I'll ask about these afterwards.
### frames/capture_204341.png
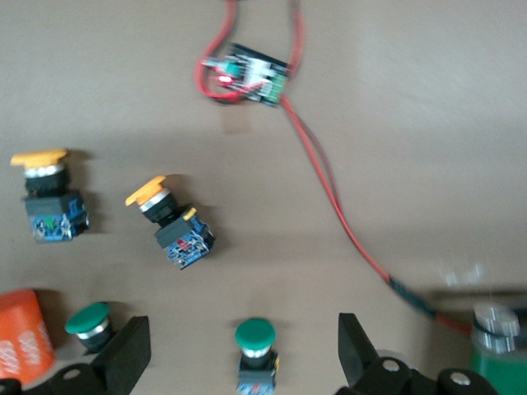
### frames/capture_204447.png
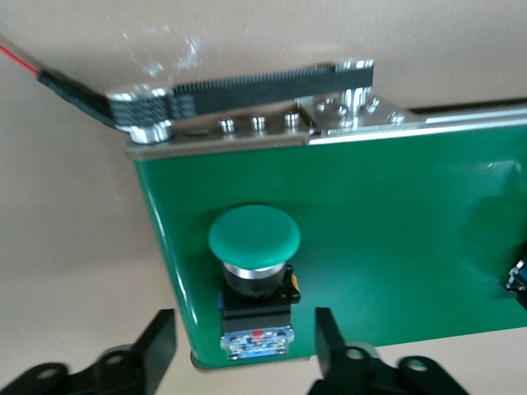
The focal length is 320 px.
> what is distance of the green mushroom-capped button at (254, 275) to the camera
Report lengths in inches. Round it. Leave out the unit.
6
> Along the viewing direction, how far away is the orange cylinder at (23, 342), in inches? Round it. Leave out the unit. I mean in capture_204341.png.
12
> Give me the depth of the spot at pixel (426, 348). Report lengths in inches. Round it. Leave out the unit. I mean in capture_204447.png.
14
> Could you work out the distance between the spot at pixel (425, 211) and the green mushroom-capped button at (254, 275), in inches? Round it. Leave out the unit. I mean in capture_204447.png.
4
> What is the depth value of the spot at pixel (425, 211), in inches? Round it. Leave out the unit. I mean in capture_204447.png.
6
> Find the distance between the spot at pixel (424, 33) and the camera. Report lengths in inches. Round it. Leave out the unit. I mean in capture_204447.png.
7
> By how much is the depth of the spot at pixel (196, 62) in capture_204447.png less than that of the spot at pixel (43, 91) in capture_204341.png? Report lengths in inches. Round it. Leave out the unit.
4
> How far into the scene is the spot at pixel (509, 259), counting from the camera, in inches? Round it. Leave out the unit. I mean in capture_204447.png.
7
